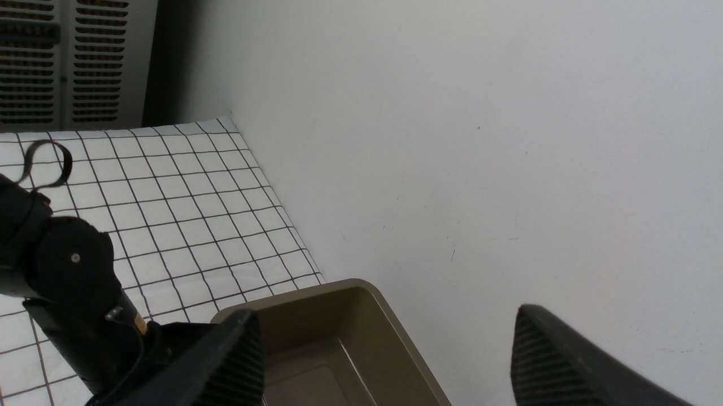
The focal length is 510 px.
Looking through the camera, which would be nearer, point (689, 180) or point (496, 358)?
point (689, 180)

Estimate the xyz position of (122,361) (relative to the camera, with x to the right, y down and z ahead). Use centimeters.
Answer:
(-15.9, 9.5, 32.7)

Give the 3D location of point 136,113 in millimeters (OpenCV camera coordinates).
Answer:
(-490, -205, 1069)

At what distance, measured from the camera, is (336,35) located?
692 mm

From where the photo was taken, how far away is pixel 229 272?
0.72 meters

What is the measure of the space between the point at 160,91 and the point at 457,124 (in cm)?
97.5

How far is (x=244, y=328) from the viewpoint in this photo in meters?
0.10

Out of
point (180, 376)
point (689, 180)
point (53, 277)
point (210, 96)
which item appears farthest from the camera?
point (210, 96)

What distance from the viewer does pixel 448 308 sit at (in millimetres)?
592

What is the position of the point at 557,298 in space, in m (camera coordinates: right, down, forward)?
(0.172, 0.081, 0.480)

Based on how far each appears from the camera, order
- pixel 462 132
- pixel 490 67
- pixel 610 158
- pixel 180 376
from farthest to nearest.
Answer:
pixel 462 132
pixel 490 67
pixel 610 158
pixel 180 376

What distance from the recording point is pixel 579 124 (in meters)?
0.44

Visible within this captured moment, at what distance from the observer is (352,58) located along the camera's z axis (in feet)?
2.20

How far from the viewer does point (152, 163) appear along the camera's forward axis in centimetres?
81.6

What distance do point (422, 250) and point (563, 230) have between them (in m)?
0.19

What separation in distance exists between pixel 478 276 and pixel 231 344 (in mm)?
479

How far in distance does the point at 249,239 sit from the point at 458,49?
424mm

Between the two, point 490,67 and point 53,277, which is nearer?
point 53,277

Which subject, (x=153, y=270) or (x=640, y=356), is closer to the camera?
(x=640, y=356)

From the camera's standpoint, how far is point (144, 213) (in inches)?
28.98

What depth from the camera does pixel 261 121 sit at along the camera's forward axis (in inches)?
35.07

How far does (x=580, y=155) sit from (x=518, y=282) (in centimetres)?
14.1

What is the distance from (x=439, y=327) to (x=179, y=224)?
0.40 metres
